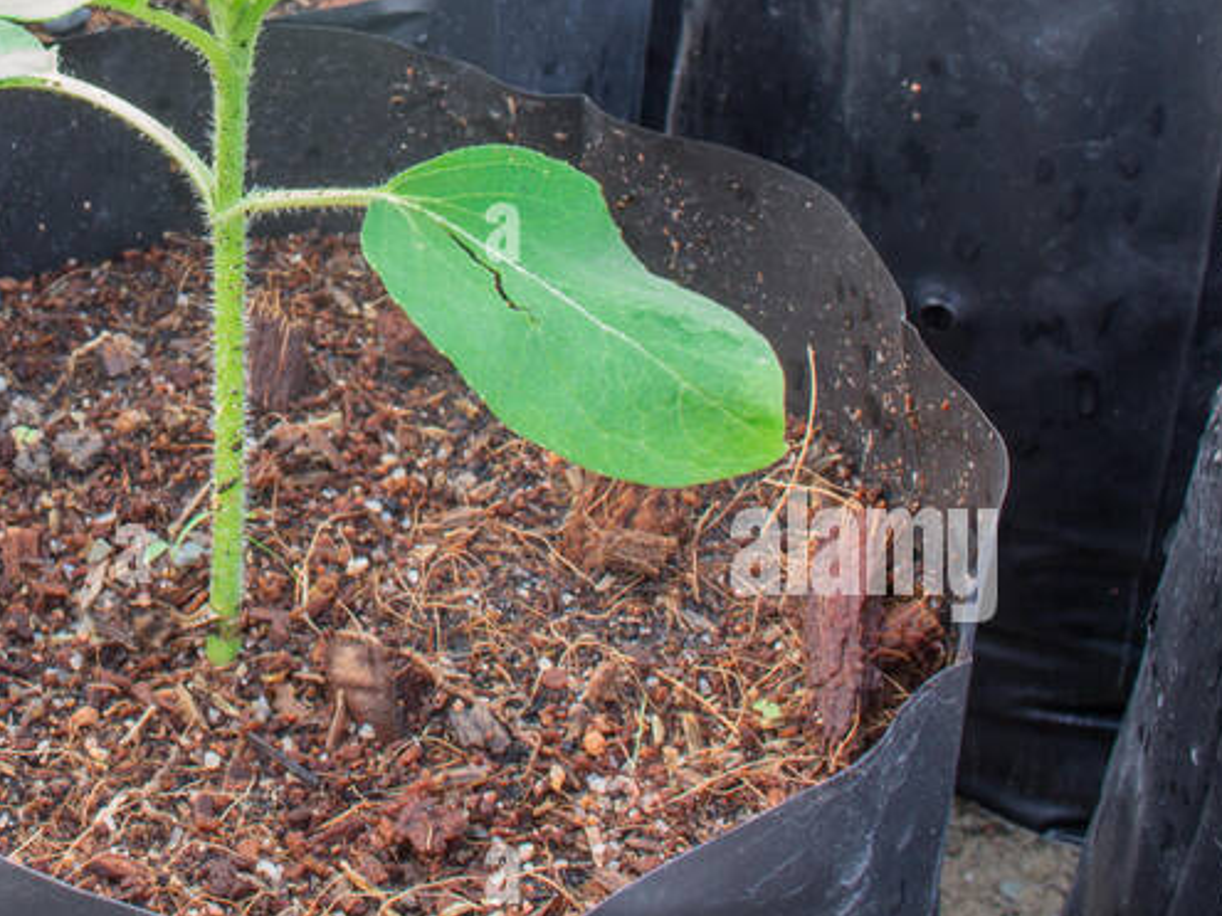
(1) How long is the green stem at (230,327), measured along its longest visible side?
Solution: 9.4 centimetres
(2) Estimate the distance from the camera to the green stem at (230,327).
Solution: 46.6 centimetres
